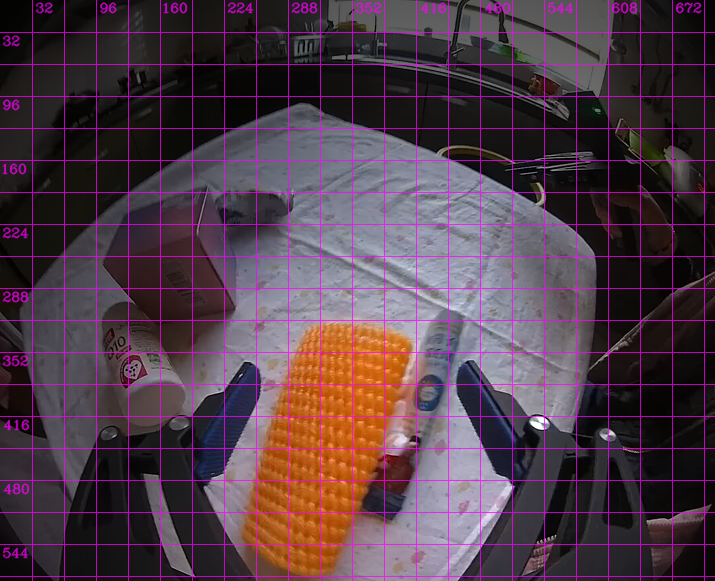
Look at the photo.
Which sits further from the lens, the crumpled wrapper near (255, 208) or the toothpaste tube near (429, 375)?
Farther: the crumpled wrapper
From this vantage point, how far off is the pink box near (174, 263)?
Its depth is about 14.2 centimetres.
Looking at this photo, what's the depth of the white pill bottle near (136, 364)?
It's roughly 11.8 centimetres from the lens.
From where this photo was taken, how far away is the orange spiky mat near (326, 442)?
11.6 centimetres or so.
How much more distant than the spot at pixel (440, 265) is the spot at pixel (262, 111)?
About 74.4 centimetres.
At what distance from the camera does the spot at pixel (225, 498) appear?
The camera is 11.6 centimetres from the spot at pixel (225, 498).
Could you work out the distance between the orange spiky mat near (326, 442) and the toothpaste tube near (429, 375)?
~6.4 centimetres
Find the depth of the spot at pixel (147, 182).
28.4 centimetres from the camera.
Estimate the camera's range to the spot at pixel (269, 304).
That's 19.9 centimetres.
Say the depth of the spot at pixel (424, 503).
Roughly 12.1 centimetres.
